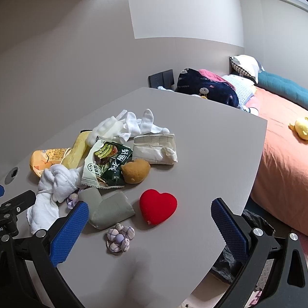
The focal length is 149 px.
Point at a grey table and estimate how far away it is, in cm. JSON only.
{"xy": [210, 146], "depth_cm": 27.0}
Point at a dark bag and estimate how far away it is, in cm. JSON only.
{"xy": [253, 221], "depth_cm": 59.3}
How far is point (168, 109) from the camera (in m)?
0.40
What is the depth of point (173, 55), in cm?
62.5
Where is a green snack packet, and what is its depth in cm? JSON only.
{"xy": [107, 165], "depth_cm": 22.8}
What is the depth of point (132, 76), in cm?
52.5
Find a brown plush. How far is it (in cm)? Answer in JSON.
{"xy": [136, 171], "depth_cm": 21.3}
